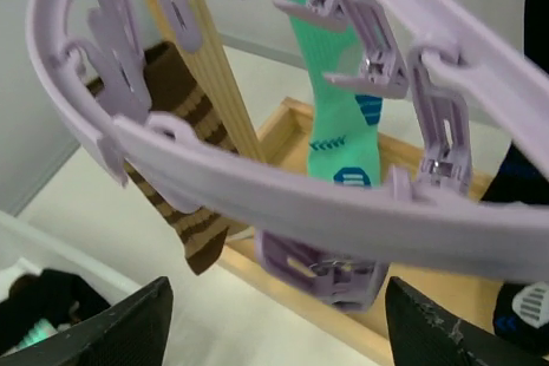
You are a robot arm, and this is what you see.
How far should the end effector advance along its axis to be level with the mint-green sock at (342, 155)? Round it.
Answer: 31 cm or so.
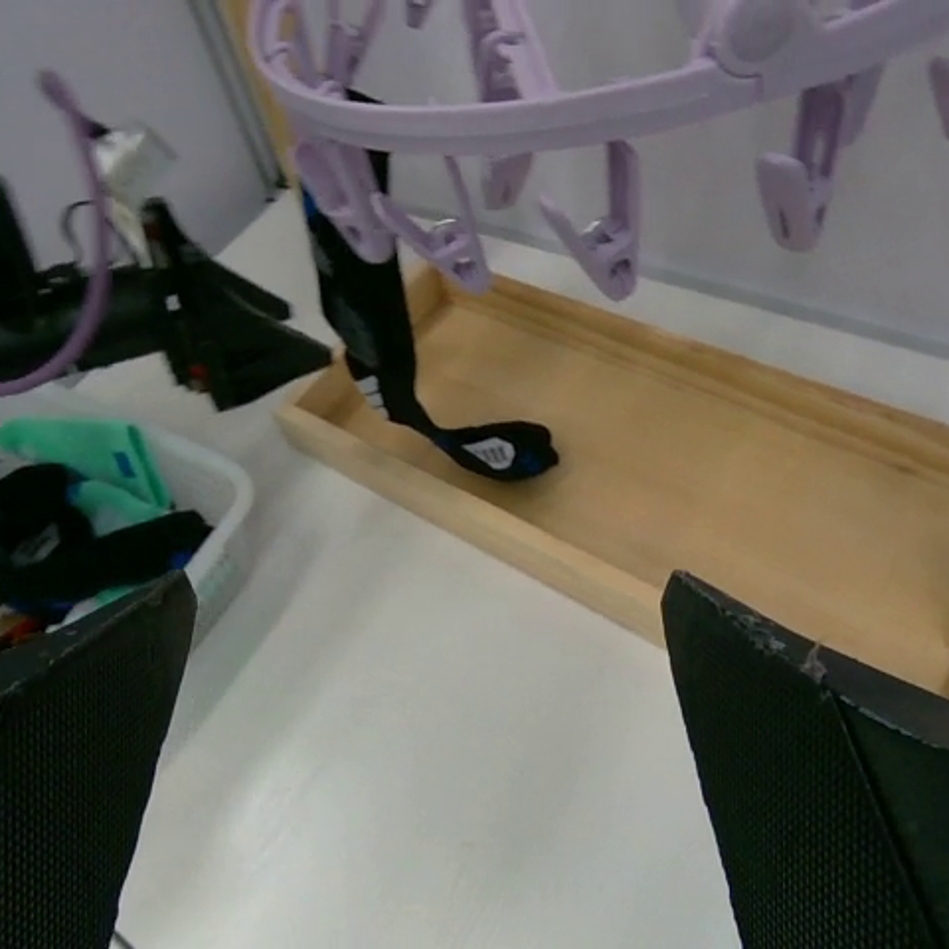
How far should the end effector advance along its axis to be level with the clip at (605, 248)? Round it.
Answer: 16 cm or so.
